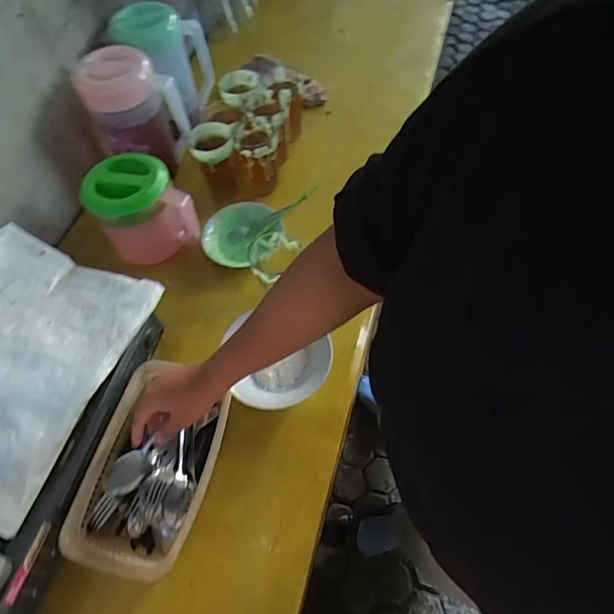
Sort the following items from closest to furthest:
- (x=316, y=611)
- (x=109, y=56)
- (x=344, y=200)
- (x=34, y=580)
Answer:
(x=344, y=200) → (x=34, y=580) → (x=109, y=56) → (x=316, y=611)

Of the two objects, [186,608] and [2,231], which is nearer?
[186,608]

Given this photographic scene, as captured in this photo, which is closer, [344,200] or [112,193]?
[344,200]

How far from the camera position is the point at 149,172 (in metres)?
0.748

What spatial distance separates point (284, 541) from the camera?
579 millimetres

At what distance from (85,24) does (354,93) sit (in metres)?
0.566

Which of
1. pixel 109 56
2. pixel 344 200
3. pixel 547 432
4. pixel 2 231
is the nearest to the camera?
pixel 344 200

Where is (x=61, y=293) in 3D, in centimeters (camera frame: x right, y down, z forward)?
(-35.3, -2.0, 65.2)

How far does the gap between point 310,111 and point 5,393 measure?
0.820 meters

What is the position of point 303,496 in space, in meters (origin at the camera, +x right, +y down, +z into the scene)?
(-0.005, 0.253, 0.607)

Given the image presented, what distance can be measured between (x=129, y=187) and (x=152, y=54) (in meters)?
0.348

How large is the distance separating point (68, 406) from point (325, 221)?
53.4 centimetres

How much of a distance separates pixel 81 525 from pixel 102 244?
1.721 feet

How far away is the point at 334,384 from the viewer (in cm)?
68.1

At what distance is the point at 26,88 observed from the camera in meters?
0.736

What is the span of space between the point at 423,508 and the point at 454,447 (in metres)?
0.068

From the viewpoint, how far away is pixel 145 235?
0.796 m

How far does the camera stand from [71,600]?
557 mm

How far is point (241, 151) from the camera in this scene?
821mm

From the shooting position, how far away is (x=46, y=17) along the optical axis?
0.760 metres

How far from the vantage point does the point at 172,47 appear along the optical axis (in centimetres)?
90.4

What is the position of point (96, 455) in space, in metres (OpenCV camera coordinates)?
(-0.275, 0.195, 0.595)

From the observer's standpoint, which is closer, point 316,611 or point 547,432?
point 547,432
